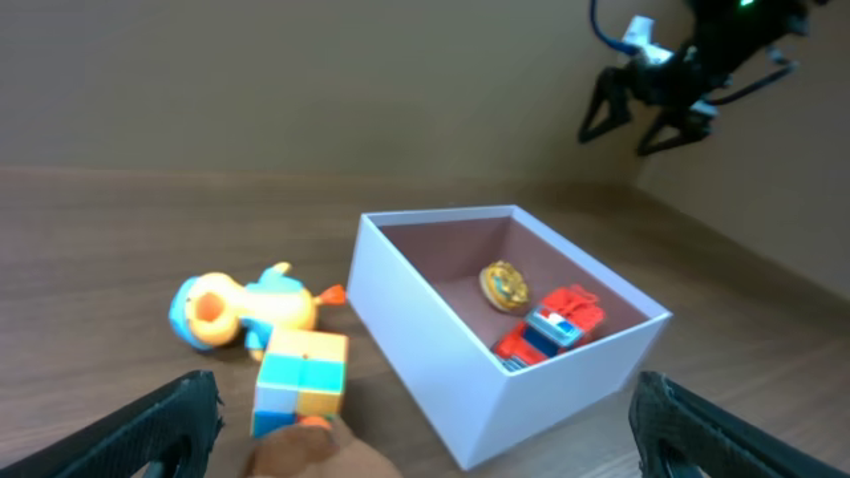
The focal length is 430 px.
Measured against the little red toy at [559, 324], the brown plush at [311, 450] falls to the left in the image.
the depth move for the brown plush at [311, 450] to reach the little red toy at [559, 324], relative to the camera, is farther
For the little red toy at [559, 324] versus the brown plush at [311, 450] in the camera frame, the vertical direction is up.
